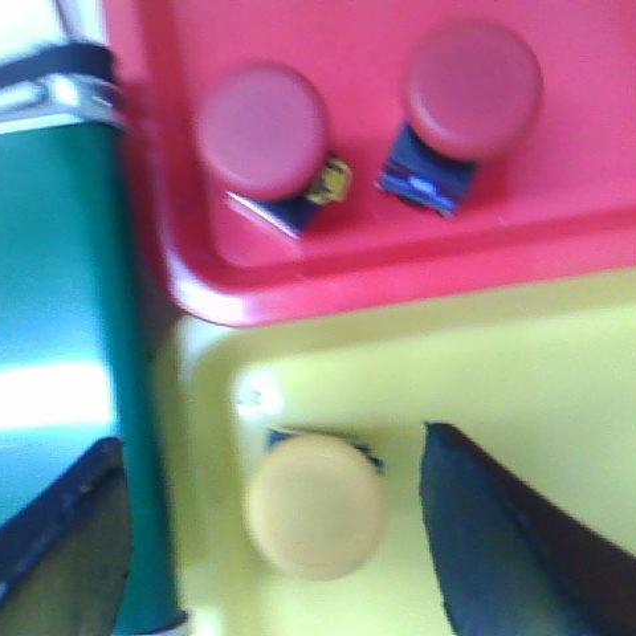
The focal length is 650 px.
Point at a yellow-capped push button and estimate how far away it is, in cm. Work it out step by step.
Pixel: (314, 493)
Edge pixels: (315, 435), (315, 578)
Apparent size = 578 − 435 = 143 px
True size ≈ 3.8 cm
Depth = focal length × true size / apparent size = 650 × 3.8 / 143 = 17.3 cm
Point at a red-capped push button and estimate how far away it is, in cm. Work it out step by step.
Pixel: (473, 82)
Edge pixels: (407, 74), (539, 107)
Apparent size = √((539 − 407)² + (107 − 74)²) = 136 px
True size ≈ 3.7 cm
Depth = focal length × true size / apparent size = 650 × 3.7 / 136 = 17.7 cm
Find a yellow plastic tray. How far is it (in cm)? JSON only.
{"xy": [567, 376], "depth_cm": 25.1}
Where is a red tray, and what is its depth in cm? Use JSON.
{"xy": [594, 195], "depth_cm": 25.4}
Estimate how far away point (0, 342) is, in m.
0.192
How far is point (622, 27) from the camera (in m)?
0.257
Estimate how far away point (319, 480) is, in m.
0.178
